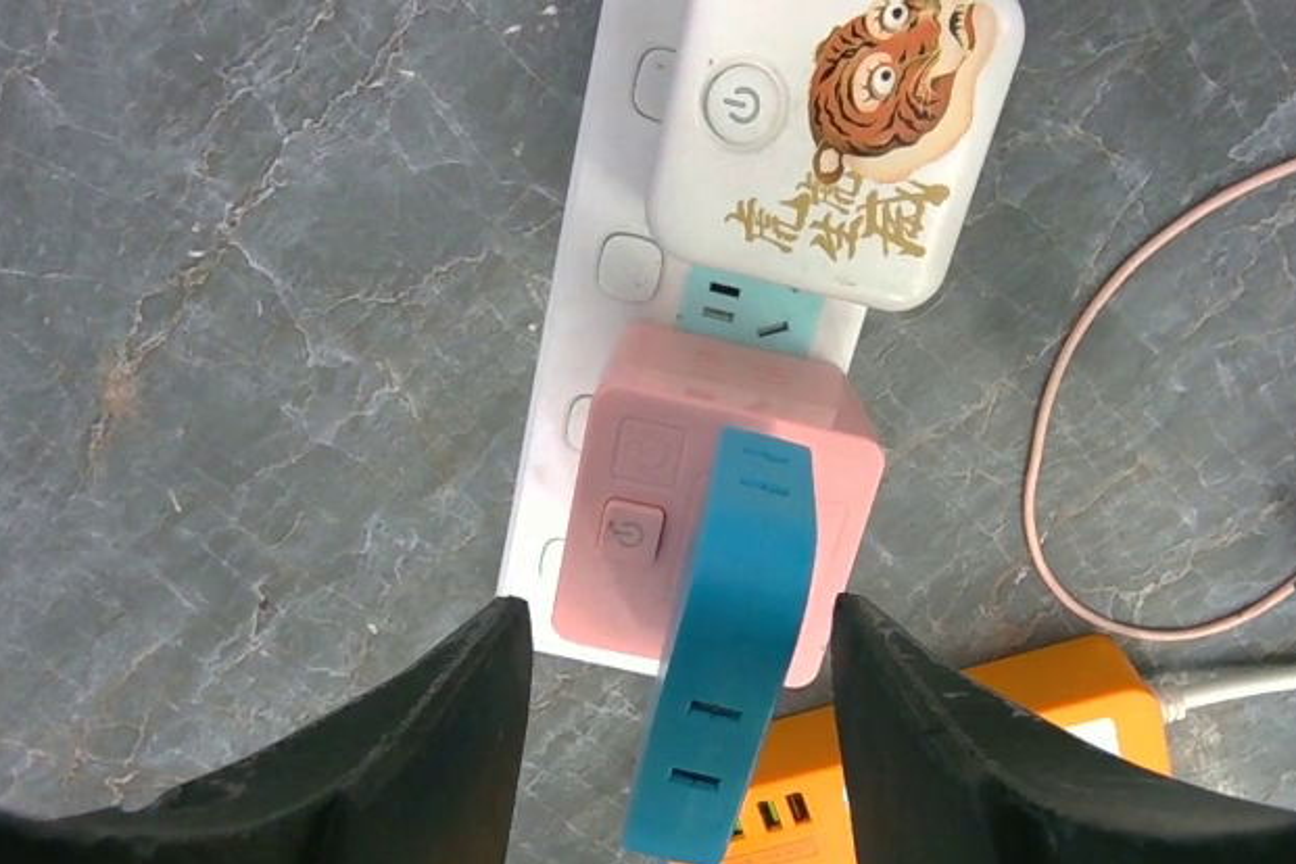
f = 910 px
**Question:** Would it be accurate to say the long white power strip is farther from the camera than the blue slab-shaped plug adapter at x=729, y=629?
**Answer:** yes

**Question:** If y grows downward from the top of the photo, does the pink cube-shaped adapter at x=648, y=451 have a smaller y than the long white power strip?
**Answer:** no

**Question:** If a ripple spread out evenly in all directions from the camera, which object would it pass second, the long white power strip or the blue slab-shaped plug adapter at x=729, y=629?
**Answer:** the long white power strip

